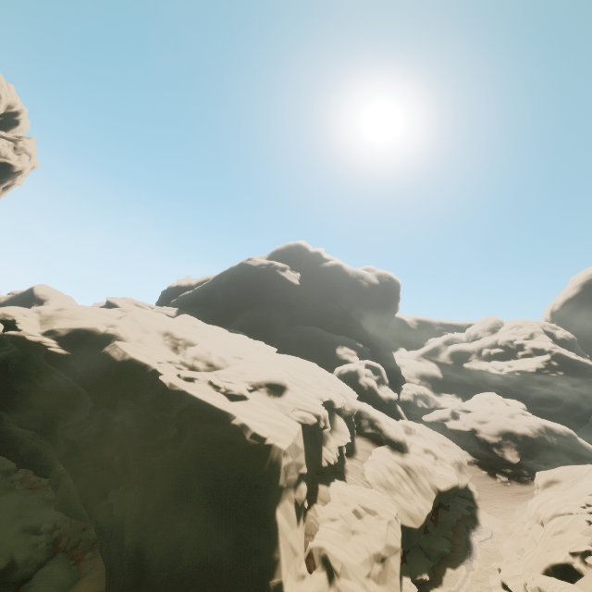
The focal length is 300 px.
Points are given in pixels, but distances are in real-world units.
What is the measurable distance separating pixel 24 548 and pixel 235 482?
592 inches

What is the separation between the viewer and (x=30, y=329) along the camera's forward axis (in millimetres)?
19109

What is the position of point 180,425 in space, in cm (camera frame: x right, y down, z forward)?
(-643, 720, 1652)

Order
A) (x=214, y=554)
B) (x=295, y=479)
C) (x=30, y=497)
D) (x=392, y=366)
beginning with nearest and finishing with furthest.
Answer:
(x=214, y=554)
(x=295, y=479)
(x=30, y=497)
(x=392, y=366)

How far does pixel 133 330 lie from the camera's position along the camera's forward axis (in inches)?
882

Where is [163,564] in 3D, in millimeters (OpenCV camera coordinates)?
(-5294, 10716, 11805)

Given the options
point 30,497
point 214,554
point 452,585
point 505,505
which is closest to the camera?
point 214,554

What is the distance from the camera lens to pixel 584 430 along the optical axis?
5222 centimetres

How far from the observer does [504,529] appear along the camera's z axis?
24703 mm

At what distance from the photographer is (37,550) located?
58.3ft

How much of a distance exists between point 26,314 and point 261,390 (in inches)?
698

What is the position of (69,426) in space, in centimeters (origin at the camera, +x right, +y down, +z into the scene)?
(-1349, 781, 1766)

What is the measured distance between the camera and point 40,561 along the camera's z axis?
17172 mm

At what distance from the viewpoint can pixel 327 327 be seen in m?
61.0

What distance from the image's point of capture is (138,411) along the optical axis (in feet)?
57.9

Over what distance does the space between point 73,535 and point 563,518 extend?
102 ft

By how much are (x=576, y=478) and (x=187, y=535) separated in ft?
101

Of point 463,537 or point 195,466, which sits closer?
point 195,466

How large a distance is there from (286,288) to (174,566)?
4872 centimetres

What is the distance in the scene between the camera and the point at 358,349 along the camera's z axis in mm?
48938

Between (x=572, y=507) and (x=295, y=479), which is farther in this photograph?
(x=572, y=507)

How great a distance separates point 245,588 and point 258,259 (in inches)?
2223

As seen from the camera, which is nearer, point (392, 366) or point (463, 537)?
point (463, 537)
